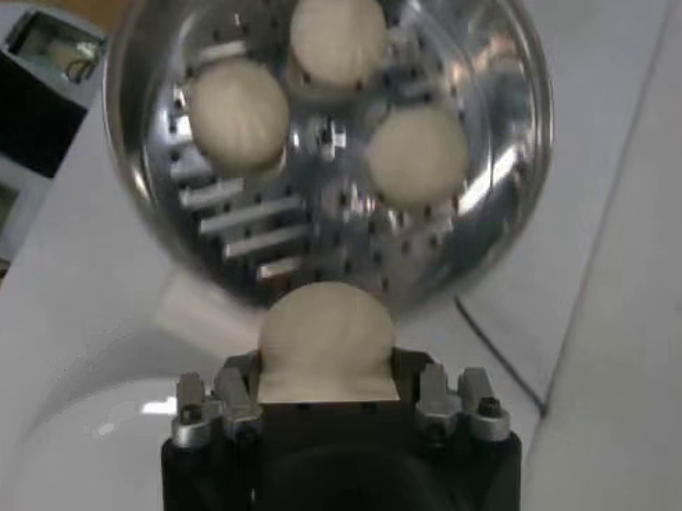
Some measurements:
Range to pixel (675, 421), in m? 0.458 meters
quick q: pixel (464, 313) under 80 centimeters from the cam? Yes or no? yes
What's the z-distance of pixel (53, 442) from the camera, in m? 0.423 meters
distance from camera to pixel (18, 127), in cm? 84.4 centimeters
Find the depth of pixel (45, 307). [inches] 18.0 inches
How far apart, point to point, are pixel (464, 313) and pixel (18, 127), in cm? 87.5 centimeters
